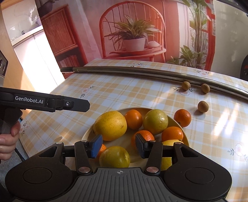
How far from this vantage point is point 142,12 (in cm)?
47.9

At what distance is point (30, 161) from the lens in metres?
0.052

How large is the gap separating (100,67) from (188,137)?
404 mm

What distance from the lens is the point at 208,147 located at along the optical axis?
0.165 m

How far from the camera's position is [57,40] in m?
0.542

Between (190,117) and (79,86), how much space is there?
382 mm

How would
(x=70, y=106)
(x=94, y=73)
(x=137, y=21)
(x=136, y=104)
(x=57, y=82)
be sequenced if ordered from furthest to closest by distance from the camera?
(x=57, y=82) → (x=137, y=21) → (x=94, y=73) → (x=136, y=104) → (x=70, y=106)

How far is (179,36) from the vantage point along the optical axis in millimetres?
584

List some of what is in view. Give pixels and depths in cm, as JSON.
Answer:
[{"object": "loose orange mandarin", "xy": [182, 117], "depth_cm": 19.8}]

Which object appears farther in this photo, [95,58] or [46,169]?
[95,58]

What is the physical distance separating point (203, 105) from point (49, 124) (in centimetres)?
41.5

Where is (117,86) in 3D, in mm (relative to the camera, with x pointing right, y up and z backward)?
(-6, 73, -365)

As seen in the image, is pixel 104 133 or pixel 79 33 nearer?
pixel 104 133

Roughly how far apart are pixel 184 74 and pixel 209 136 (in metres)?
0.199

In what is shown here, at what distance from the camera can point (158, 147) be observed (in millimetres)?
82

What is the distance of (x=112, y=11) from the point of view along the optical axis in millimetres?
468

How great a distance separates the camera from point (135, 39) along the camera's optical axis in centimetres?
60.2

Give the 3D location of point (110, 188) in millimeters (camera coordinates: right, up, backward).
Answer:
(-4, -37, -45)
